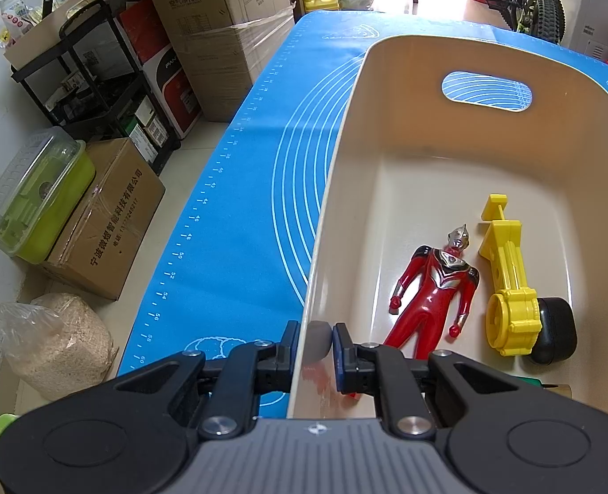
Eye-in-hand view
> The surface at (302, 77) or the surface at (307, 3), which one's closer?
surface at (302, 77)
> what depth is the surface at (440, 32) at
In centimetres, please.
40.7
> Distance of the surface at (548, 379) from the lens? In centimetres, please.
17.2
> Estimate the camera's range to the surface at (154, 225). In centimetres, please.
89.2
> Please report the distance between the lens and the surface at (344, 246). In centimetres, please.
16.3
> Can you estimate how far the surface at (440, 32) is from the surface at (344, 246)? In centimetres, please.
45.6
